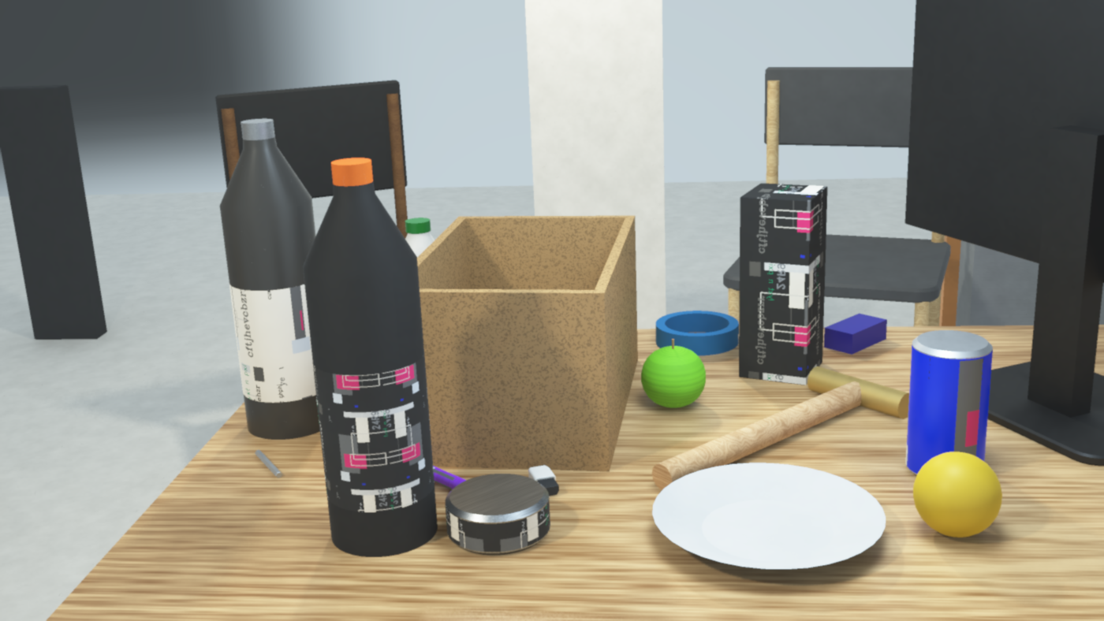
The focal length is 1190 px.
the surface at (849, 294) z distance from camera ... 2.406 m
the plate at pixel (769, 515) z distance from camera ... 0.980 m
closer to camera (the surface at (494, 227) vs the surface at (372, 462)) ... The surface at (372, 462)
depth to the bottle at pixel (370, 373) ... 0.902 m
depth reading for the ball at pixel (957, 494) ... 0.908 m
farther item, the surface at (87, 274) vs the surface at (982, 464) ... The surface at (87, 274)
